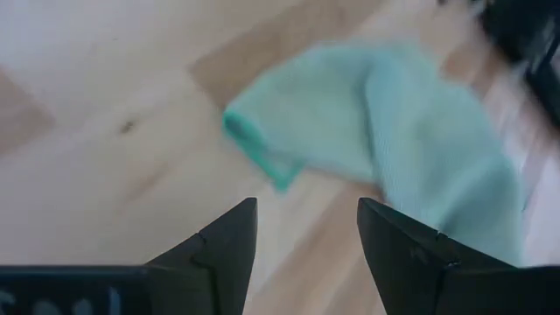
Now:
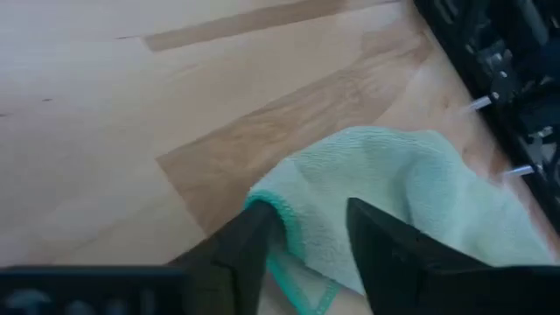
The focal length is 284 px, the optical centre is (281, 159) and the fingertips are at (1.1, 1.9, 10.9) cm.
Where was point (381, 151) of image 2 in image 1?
[339, 64]
